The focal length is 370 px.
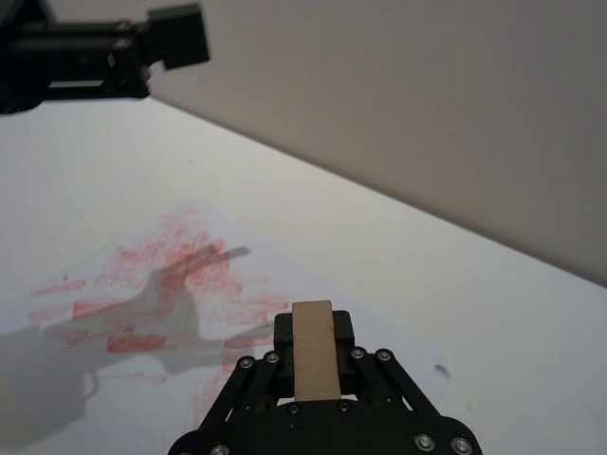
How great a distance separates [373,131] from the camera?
0.38 m

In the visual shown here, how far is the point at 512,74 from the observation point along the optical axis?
0.27 metres

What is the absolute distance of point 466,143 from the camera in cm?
32.4

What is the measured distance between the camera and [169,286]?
322 millimetres

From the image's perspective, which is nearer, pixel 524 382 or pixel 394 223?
pixel 524 382

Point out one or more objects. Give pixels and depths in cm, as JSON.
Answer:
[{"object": "stamp", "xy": [314, 351], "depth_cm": 15.1}, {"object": "paper", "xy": [142, 294], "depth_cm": 31.8}]

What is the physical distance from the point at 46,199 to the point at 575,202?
1.687ft

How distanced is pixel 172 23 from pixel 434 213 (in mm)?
289

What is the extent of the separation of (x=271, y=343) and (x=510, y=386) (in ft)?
0.54

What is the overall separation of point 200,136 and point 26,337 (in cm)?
28.5

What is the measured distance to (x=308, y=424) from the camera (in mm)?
105

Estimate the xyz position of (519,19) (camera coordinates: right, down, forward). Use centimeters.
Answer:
(14.9, -14.4, 25.6)

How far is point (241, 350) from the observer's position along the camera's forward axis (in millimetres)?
275

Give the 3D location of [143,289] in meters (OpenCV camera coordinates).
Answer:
(-0.138, 0.053, 0.321)

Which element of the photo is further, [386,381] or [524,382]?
[524,382]

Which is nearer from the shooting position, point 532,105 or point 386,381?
point 386,381

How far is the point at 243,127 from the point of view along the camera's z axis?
521 mm

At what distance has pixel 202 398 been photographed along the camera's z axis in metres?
0.25
